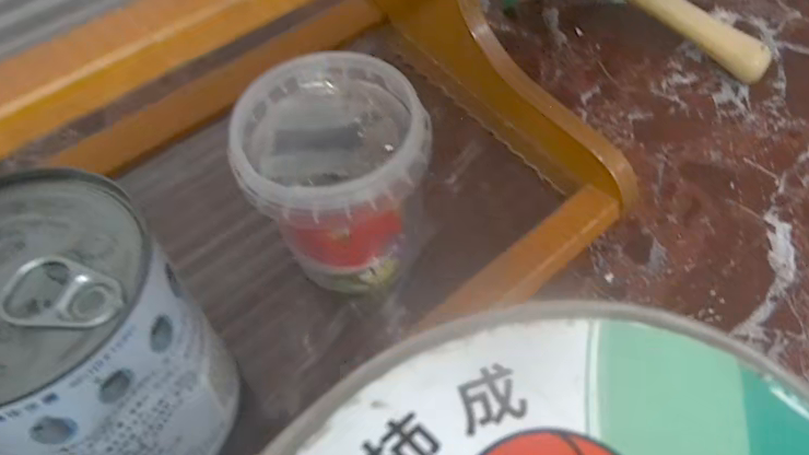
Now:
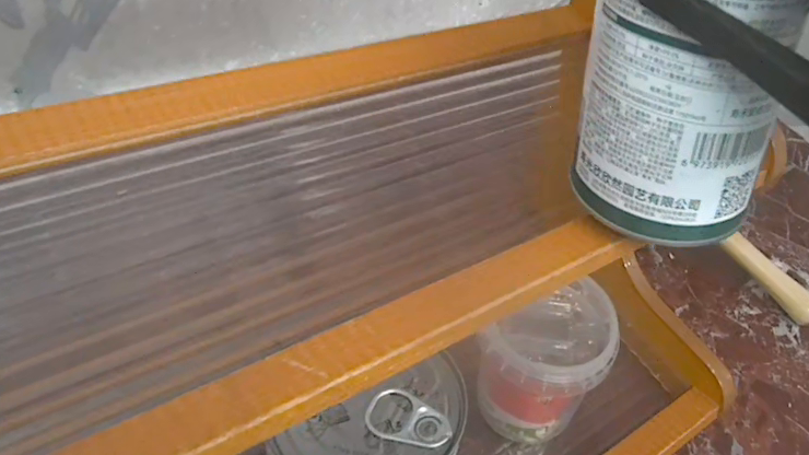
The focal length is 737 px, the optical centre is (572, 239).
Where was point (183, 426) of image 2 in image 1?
out of view
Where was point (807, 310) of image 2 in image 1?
[753, 62]
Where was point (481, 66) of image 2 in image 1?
out of view
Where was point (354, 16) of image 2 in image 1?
out of view
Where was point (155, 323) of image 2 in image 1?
out of view
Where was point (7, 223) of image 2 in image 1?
out of view
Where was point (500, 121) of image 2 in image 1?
out of view
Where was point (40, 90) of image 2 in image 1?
out of view
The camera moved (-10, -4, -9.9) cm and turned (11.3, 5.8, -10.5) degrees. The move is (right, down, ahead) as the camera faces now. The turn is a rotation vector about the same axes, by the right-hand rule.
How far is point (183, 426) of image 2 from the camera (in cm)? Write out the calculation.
In image 1: out of view, so can't triangulate
Depth by eye ≈ 19.0 cm
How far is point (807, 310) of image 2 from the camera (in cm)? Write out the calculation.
In image 1: (753, 62)
Lens distortion: small, but non-square pixels can throw off triangulation
Depth by eye ≈ 51.6 cm
